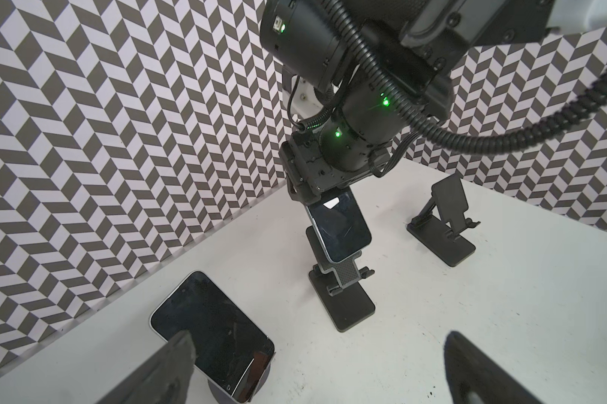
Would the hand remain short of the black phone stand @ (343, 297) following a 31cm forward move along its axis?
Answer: No
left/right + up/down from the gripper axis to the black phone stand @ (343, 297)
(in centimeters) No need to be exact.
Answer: right: 6, then down: 24
